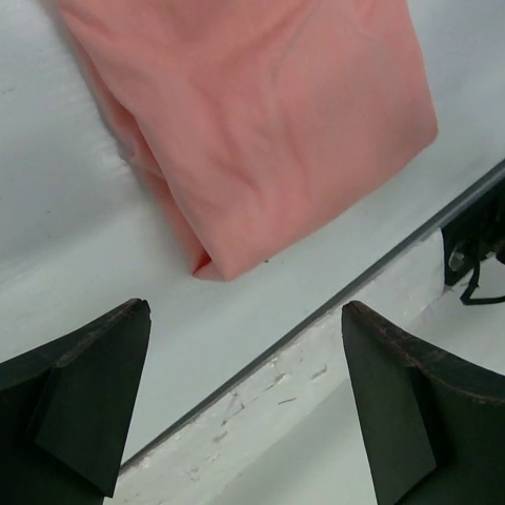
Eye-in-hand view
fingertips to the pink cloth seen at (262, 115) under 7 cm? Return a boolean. False
